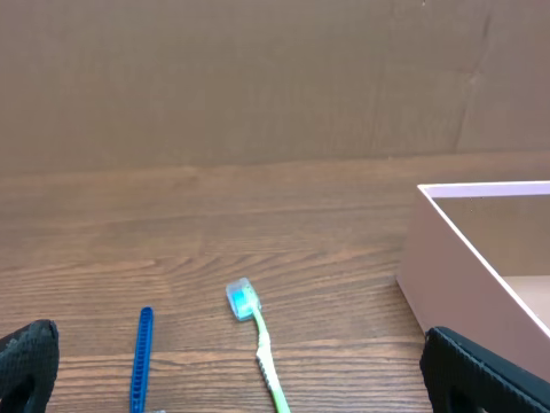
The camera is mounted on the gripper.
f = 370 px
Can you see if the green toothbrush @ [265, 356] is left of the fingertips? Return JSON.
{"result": false}
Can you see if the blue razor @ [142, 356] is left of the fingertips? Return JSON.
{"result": true}
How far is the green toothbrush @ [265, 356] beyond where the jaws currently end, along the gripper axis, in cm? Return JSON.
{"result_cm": 13.2}
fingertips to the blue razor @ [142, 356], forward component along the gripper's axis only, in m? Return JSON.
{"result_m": 0.133}
